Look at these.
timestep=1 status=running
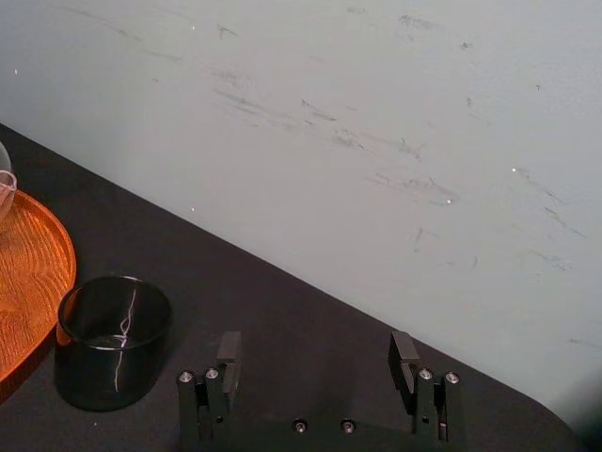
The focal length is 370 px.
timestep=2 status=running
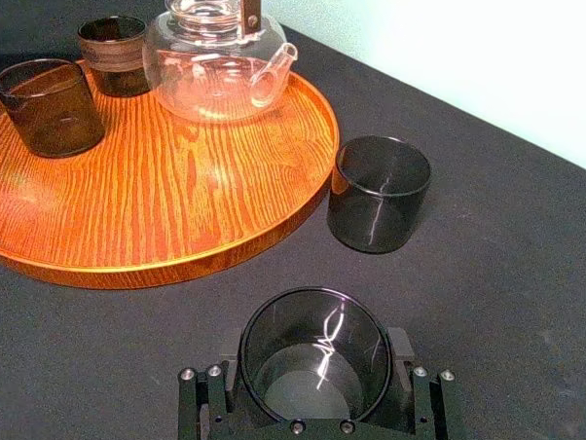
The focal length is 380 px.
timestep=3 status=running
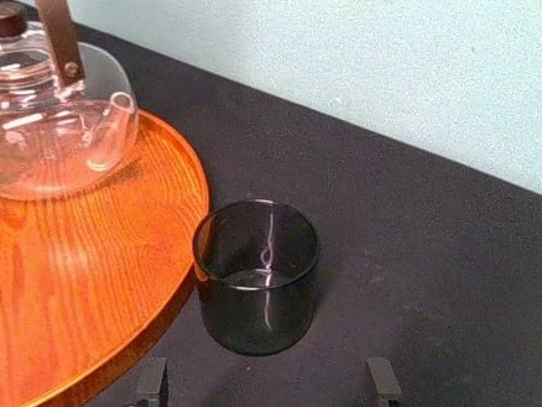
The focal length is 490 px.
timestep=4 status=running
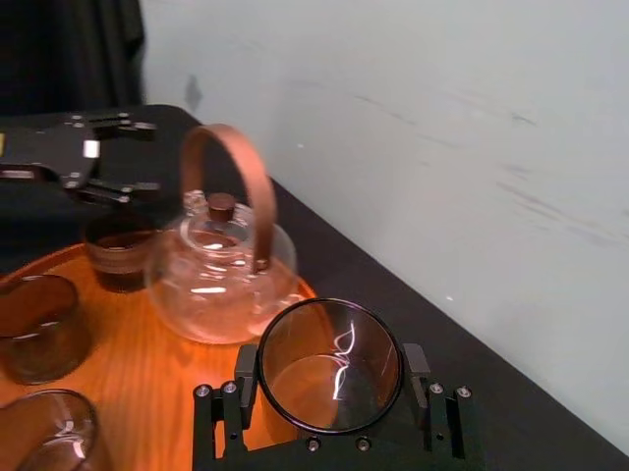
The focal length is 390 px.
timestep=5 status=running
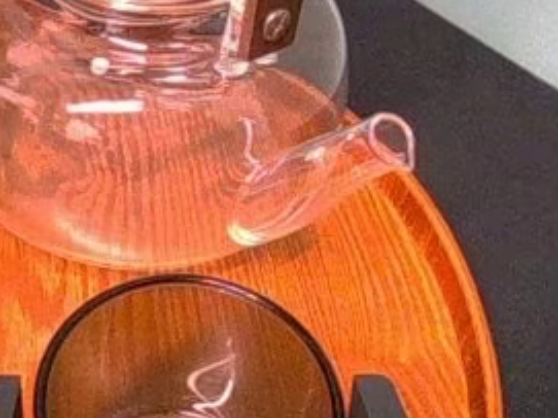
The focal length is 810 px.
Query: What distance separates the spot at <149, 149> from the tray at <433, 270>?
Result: 0.112 metres
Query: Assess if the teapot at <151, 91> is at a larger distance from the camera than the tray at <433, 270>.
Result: no
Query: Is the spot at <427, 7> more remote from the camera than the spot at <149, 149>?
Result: yes
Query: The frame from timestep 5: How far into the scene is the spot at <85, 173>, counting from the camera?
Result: 0.233 metres
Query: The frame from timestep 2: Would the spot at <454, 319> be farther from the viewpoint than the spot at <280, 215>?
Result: no
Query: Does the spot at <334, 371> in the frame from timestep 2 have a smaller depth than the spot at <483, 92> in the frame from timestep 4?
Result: yes
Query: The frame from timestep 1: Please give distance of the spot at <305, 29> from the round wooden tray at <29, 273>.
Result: 0.322 metres
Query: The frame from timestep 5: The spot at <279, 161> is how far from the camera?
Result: 0.233 metres
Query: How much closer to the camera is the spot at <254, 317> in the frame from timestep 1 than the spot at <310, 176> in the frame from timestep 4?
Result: 0.215 metres
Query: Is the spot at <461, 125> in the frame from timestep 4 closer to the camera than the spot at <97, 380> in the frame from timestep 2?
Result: no
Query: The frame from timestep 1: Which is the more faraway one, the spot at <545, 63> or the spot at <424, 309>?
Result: the spot at <424, 309>
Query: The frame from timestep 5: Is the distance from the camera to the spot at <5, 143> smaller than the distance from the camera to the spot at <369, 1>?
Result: yes
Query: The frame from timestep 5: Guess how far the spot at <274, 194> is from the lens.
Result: 0.237 metres
